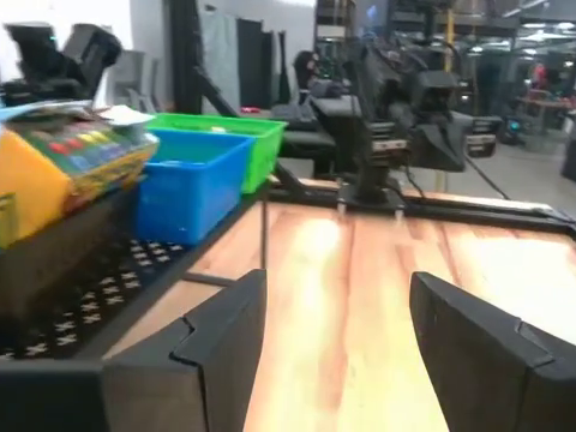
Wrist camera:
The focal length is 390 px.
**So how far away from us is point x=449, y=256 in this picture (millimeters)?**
Along the camera's viewing axis, point x=449, y=256 is 577 millimeters out.

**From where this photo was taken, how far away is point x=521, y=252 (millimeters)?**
In camera coordinates, point x=521, y=252 has a depth of 604 millimeters.

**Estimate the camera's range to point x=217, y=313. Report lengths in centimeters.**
The distance between the lens and point x=217, y=313 is 7.6 centimeters.

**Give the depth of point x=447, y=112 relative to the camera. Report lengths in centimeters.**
From where the picture was taken, point x=447, y=112 is about 50.9 centimeters away.

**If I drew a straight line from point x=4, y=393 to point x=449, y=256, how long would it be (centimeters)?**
distance from point x=4, y=393 to point x=449, y=256 is roughly 60.7 centimeters

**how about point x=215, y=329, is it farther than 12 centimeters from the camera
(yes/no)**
no

